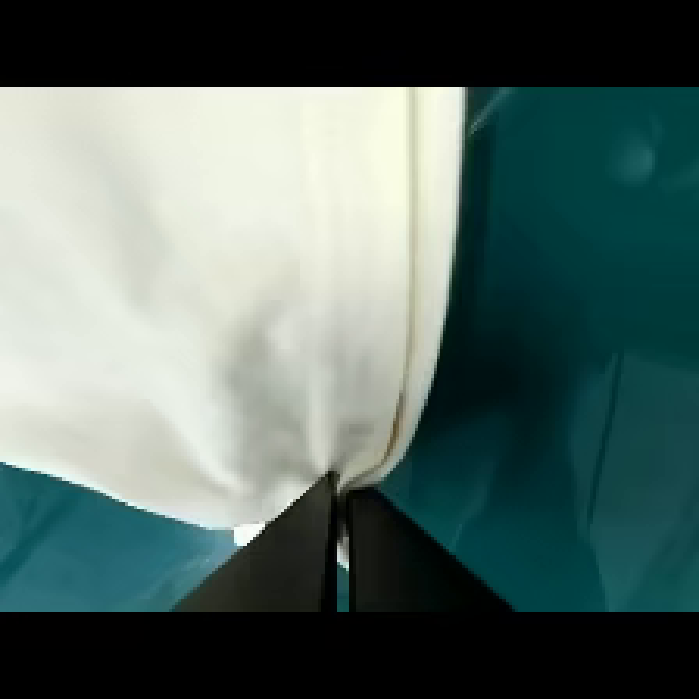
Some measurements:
How far into the scene is the surface at <450, 572>, counting from the camera? Answer: 4.6 inches
How far into the scene is the surface at <372, 588>, counting from the camera? Answer: 4.7 inches
How far into the scene is the surface at <360, 510>, counting from the camera? Answer: 5.7 inches
How far into the scene is the surface at <400, 525>, counting from the camera? Answer: 5.3 inches
How far into the scene is the surface at <397, 538>, counting from the camera? Answer: 5.1 inches
Say how far the surface at <400, 525> is from the surface at <360, 510>. Answer: 0.5 inches
